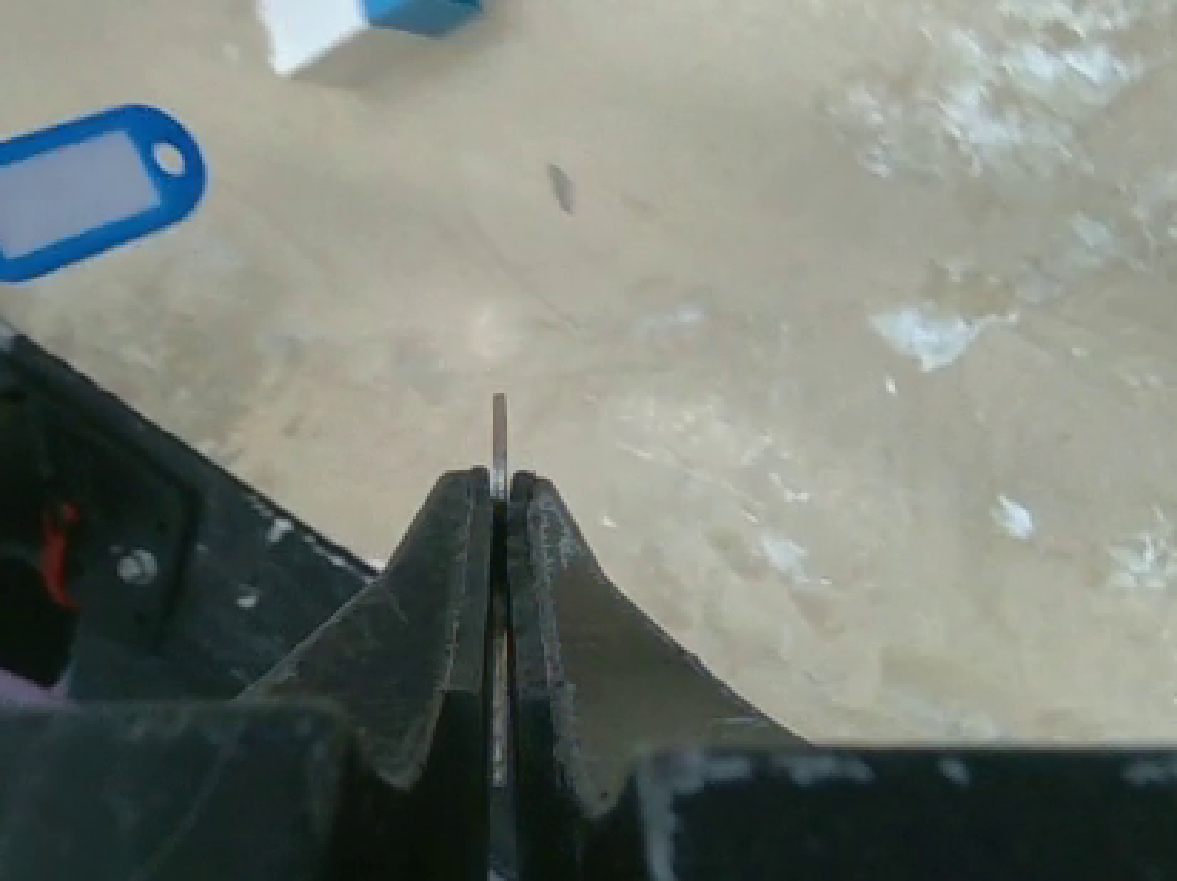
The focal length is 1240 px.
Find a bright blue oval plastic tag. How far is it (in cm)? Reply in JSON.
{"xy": [69, 195], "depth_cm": 19.8}
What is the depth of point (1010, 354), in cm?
28.7
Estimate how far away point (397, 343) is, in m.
0.397
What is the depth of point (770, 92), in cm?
31.8
